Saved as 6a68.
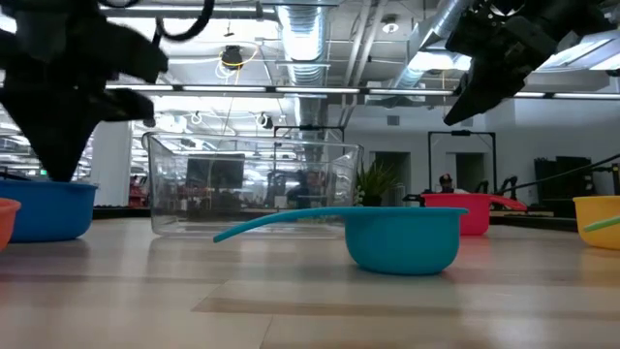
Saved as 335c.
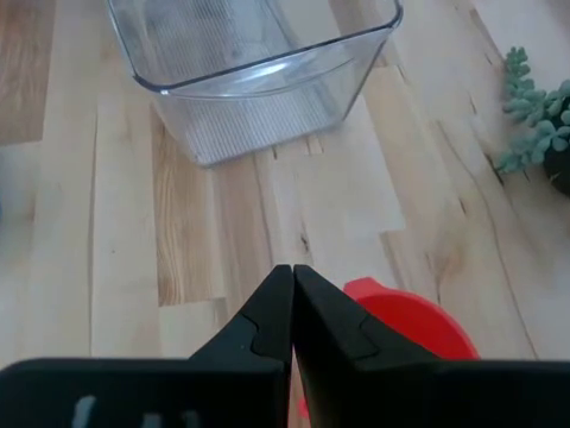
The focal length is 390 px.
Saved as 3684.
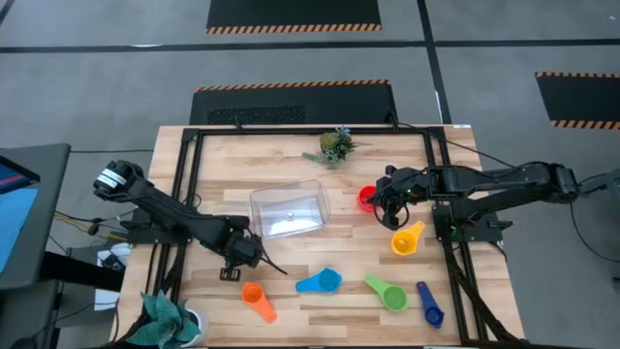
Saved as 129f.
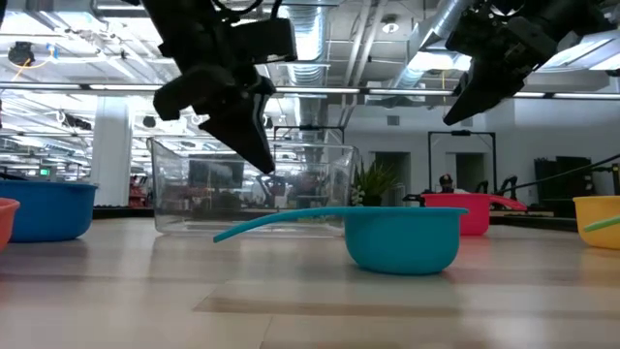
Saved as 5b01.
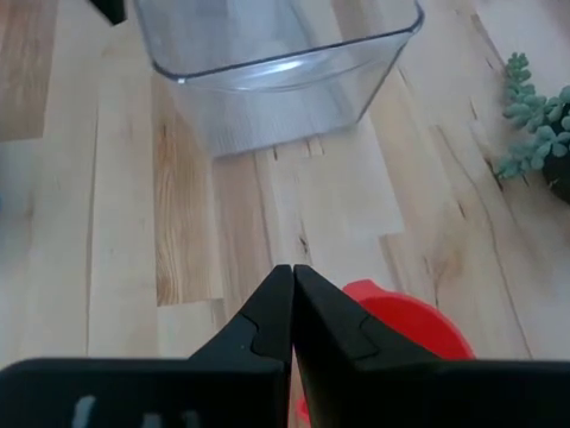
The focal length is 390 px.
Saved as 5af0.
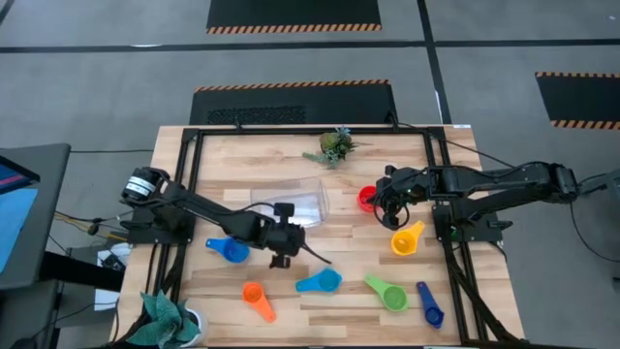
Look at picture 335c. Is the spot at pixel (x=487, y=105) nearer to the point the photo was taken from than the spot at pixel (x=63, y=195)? no
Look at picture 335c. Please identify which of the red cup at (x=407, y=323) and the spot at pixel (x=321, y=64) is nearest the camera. I'd say the red cup at (x=407, y=323).
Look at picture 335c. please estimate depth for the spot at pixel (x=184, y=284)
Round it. I'd say 25 centimetres.
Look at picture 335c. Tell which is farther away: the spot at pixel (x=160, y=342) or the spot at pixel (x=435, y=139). Farther: the spot at pixel (x=435, y=139)
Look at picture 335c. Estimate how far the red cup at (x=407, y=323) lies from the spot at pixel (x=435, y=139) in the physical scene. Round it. It comes to 16 centimetres.
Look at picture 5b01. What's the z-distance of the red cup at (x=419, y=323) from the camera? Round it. The red cup at (x=419, y=323) sits about 21 centimetres away.
